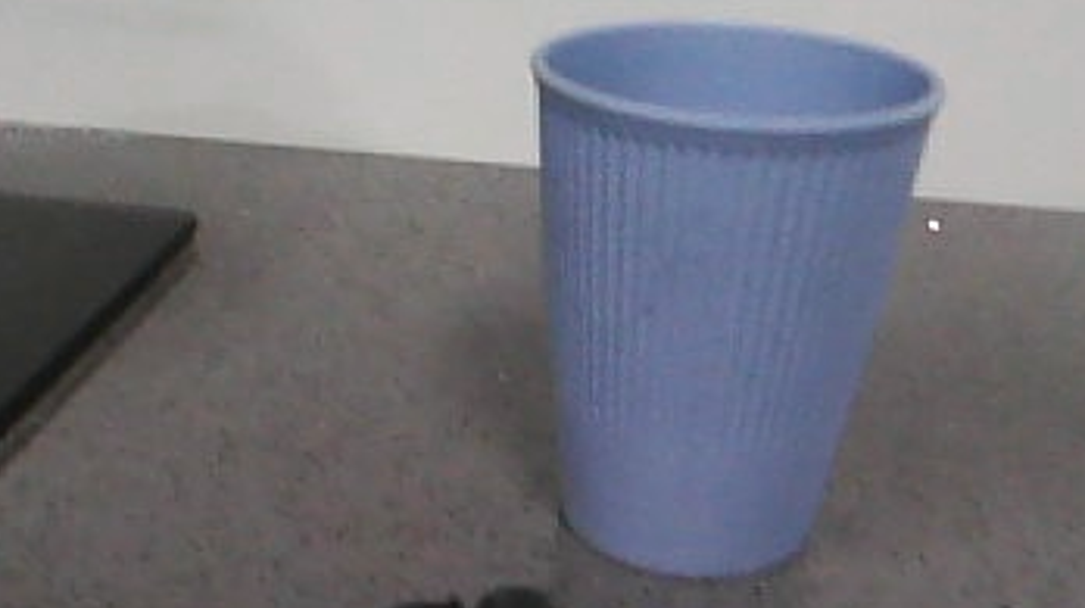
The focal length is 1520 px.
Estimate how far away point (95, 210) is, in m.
0.492
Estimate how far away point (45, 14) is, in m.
0.588
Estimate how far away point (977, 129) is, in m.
0.551
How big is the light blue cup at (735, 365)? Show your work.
Real size ≈ 12.2 cm
Opposite edges: (735, 26), (735, 575)
Size in the image = 575 - 26 = 549 px
